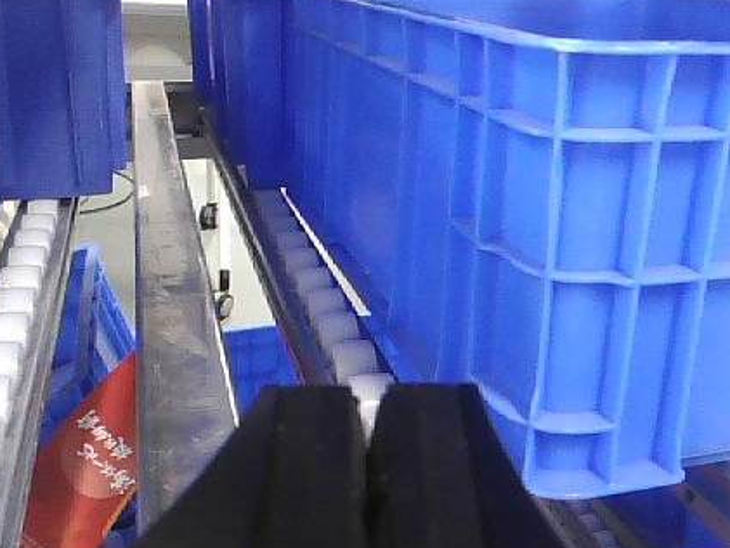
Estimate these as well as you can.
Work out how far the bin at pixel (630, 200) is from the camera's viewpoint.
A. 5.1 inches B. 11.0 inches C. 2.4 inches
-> B. 11.0 inches
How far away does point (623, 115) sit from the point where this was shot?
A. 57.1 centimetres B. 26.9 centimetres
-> B. 26.9 centimetres
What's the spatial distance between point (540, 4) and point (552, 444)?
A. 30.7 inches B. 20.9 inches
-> B. 20.9 inches
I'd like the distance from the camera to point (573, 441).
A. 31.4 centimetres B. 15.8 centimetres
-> A. 31.4 centimetres
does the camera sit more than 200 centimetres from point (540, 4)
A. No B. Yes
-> A. No
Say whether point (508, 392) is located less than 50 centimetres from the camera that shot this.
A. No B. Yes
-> B. Yes
